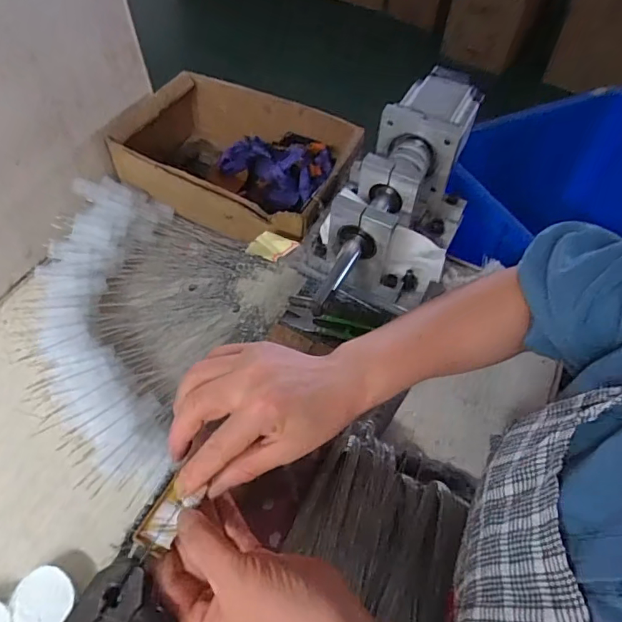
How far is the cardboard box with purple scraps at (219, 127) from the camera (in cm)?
66.5
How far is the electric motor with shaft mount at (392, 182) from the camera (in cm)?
54.2
